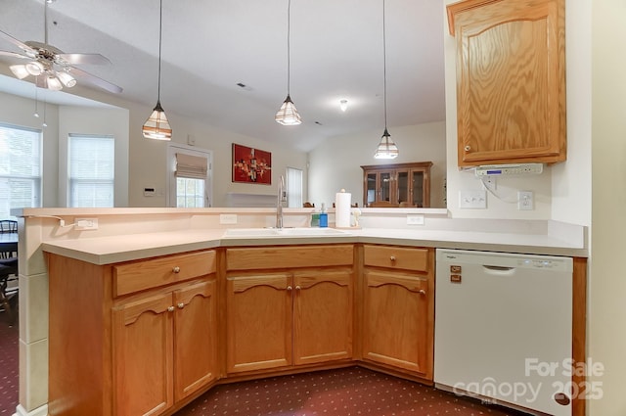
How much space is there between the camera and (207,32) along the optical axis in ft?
9.22

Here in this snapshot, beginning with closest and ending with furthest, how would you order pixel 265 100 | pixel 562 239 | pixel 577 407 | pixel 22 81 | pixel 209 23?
1. pixel 577 407
2. pixel 562 239
3. pixel 209 23
4. pixel 22 81
5. pixel 265 100

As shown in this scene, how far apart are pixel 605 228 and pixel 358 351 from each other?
1.34 m

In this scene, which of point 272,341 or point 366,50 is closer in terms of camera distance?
point 272,341

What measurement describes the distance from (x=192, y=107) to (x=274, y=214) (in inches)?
125

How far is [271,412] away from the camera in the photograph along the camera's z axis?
4.52 ft

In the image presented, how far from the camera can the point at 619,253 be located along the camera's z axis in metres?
1.22

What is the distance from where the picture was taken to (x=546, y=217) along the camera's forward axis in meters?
1.64

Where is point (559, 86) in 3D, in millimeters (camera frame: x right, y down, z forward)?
(1226, -602, 1409)

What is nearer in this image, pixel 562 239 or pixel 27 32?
pixel 562 239

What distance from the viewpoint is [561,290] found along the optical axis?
4.10 feet

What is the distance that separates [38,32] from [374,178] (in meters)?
5.12

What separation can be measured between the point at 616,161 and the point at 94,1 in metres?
3.68

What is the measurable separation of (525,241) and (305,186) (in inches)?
244

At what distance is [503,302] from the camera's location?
135 centimetres

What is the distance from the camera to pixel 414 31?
108 inches

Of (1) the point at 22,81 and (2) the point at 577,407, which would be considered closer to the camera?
(2) the point at 577,407

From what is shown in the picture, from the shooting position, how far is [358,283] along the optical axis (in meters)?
1.70

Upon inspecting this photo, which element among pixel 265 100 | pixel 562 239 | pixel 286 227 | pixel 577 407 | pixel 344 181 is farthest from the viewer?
pixel 344 181

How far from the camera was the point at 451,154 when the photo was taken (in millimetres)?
1854

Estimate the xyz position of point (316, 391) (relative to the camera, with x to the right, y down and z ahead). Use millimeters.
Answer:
(19, 992, 1540)

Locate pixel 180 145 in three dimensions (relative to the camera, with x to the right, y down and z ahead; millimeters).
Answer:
(-2141, -1011, 4586)

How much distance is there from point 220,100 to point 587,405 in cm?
486
